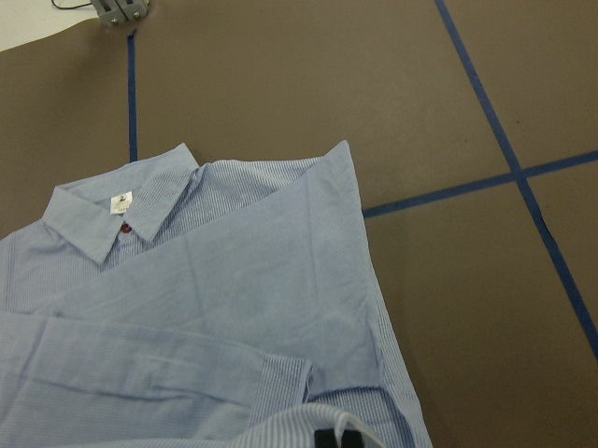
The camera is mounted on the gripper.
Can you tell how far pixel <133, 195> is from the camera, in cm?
49 centimetres
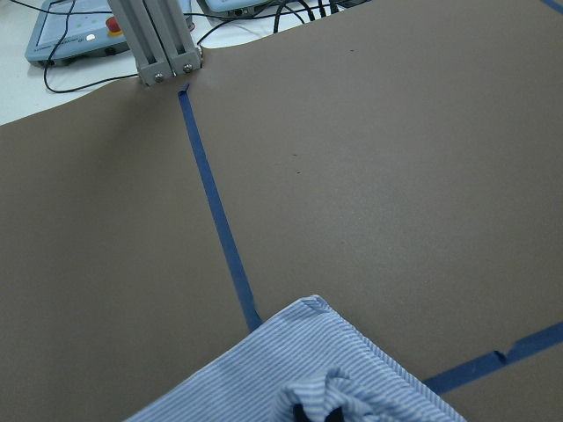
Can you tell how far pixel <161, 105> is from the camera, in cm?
42 centimetres
